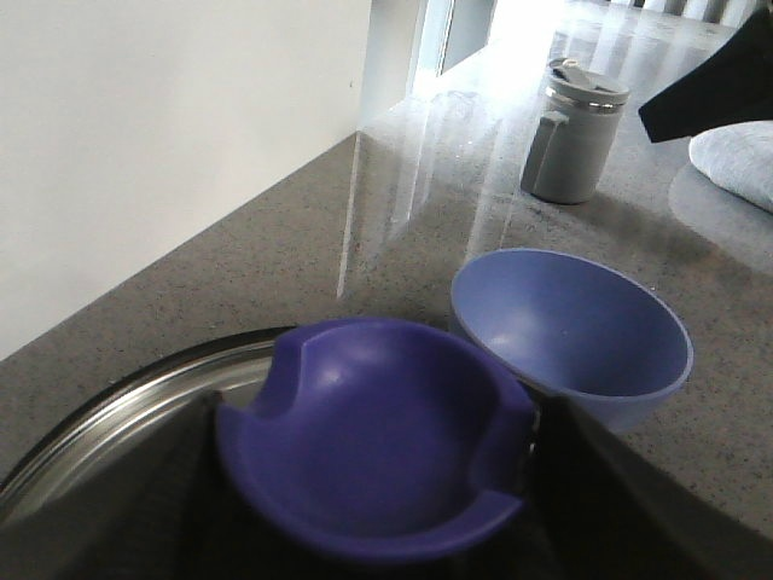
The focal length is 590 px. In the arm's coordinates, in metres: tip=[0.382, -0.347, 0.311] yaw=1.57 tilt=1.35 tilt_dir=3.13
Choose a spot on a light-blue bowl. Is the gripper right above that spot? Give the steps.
Light-blue bowl: at (568, 322)
Going straight down, the gripper lands at: (384, 443)
Error right in the image ≈ 0.153 m
Error up in the image ≈ 0.269 m
Image right, in the arm's axes = (cos(yaw), sin(yaw)) = (cos(1.57), sin(1.57)) = (0.001, 1.000)
Image up, in the arm's axes = (-sin(yaw), cos(yaw)) = (-1.000, 0.001)
Move = error right × image right + error up × image up = 0.153 × (0.001, 1.000) + 0.269 × (-1.000, 0.001) = (-0.269, 0.153) m
Goal = tip + move = (0.382, -0.347) + (-0.269, 0.153) = (0.113, -0.194) m
Length of the move = √((-0.269)² + 0.153²) = 0.309 m
Lined up (within 0.02 m)? 0.309 ≥ 0.02, so no
